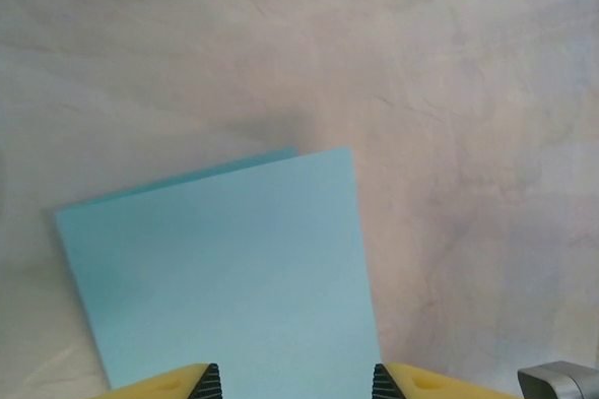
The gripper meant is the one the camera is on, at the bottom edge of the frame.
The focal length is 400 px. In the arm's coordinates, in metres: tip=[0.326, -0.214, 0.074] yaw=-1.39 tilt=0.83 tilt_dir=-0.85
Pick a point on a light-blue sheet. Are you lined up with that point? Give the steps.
Light-blue sheet: at (234, 269)
Where the gripper would land if lowered vertically: (183, 331)
Offset right in the picture: about 0.019 m
Offset up in the picture: about 0.019 m
Picture right, in the arm's axes = (cos(yaw), sin(yaw)) = (cos(-1.39), sin(-1.39)) = (0.180, -0.984)
Picture up, in the arm's axes = (-sin(yaw), cos(yaw)) = (0.984, 0.180)
Move = offset right * picture right + offset up * picture up = 0.019 * (0.180, -0.984) + 0.019 * (0.984, 0.180) = (0.022, -0.015) m
Target = tip + move = (0.326, -0.214) + (0.022, -0.015) = (0.348, -0.229) m
Distance to move = sqrt(0.022^2 + (-0.015)^2) = 0.027 m
Lined up (within 0.02 m)? 0.027 >= 0.02, so no
